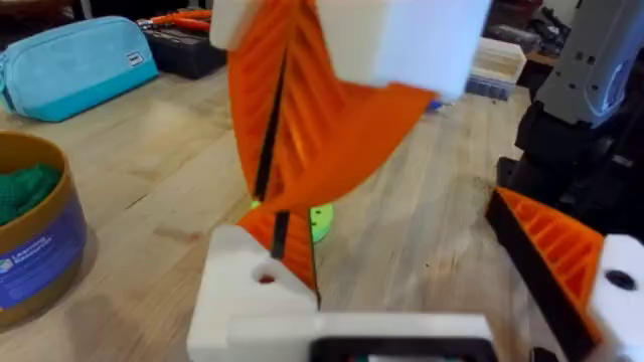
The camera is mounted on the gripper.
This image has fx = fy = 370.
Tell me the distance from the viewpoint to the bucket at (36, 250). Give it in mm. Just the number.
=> 251
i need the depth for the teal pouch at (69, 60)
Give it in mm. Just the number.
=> 509
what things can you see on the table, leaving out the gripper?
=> a zip pouch, a tub, a bright green item
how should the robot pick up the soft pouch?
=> grip it gently around its middle and lift it slowly, since it's soft and can squash.
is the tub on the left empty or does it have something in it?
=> it has something dark green inside.
